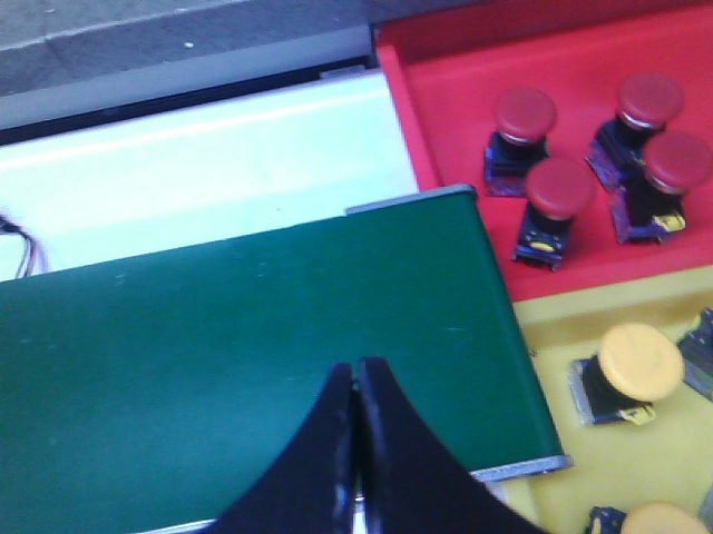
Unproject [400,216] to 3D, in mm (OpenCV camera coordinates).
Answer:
(27, -22, 315)

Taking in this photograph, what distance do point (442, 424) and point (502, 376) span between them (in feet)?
0.126

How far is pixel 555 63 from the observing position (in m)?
0.447

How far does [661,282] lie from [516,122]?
0.128m

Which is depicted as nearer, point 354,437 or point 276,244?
point 354,437

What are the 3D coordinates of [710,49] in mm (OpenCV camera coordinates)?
(286, -164, 441)

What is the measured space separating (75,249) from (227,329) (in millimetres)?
185

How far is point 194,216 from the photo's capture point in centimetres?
41.1

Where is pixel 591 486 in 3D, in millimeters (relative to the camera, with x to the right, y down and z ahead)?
(132, 129, 308)

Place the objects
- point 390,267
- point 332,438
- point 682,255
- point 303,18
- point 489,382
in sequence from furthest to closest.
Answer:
point 303,18
point 682,255
point 390,267
point 489,382
point 332,438

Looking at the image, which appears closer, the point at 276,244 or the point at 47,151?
the point at 276,244

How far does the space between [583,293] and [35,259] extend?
37.8cm

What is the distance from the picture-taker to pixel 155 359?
286mm

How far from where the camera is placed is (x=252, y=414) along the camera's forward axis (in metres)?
0.270

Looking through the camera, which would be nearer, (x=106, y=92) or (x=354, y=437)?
(x=354, y=437)

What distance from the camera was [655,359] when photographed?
0.263m

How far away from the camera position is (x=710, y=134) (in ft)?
1.325

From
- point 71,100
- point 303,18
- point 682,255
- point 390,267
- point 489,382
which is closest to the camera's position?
point 489,382

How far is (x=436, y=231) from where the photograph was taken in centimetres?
30.9

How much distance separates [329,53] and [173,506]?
0.349 metres

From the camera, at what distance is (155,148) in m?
0.443

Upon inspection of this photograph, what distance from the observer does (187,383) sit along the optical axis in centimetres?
27.9

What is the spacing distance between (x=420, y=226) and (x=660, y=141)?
14.5 cm
